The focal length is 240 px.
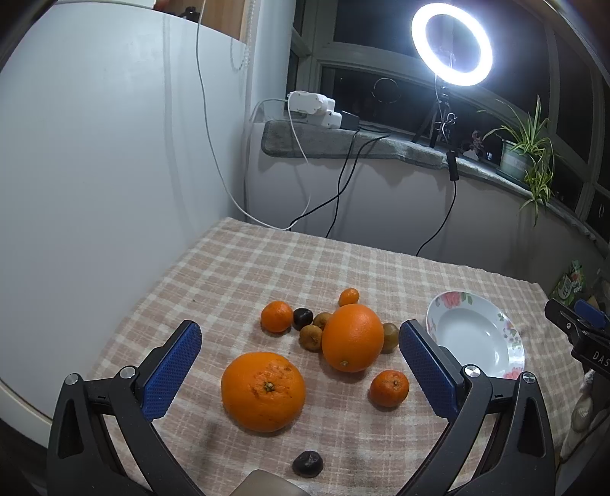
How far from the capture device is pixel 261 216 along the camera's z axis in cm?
62.1

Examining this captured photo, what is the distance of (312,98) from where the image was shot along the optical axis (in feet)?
1.420

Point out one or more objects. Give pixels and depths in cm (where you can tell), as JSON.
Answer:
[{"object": "smoother large orange", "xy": [353, 338], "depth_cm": 20.3}, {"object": "checked tablecloth", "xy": [267, 267], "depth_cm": 36.1}, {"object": "rough-skinned large orange", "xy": [263, 391], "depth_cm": 15.6}, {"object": "white wall", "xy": [95, 191]}, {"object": "ring light", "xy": [452, 48]}]

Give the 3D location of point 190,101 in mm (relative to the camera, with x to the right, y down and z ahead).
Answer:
(-173, -239, 282)

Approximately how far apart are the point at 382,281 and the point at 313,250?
131 mm

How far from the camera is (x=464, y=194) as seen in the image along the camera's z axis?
1.526 feet

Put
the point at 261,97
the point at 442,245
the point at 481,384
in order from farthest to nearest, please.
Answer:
the point at 442,245 > the point at 261,97 > the point at 481,384

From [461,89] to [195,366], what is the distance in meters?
1.491

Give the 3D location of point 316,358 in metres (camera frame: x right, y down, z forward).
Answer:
(0.018, 0.115, 0.239)

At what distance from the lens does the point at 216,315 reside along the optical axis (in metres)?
0.274

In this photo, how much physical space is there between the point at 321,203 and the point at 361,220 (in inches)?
4.27

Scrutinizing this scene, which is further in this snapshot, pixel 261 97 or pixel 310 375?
pixel 261 97

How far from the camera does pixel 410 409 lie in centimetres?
18.6

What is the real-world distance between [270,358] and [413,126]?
131.3cm

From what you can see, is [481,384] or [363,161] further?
[363,161]

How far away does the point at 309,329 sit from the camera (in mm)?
249

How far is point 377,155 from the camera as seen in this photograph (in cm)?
46.7

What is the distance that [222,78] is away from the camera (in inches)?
13.26
